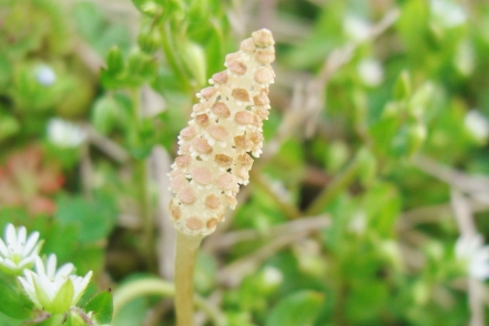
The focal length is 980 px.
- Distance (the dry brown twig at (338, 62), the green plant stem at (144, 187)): 35 mm
